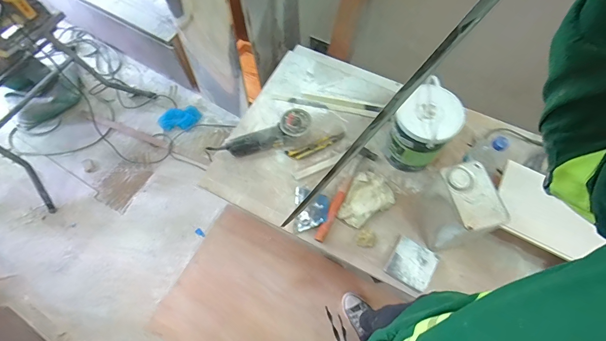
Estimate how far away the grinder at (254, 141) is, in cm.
102.5
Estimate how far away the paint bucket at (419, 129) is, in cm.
94.3
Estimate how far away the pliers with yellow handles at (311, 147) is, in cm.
105.2
